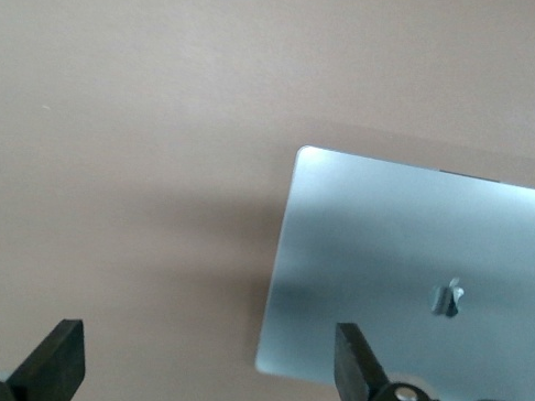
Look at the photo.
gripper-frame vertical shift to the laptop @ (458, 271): down 47 millimetres
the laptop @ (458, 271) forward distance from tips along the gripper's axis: 208 millimetres
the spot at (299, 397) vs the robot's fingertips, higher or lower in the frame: lower
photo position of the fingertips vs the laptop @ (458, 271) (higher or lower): lower
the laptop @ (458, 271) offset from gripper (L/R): right 205 millimetres
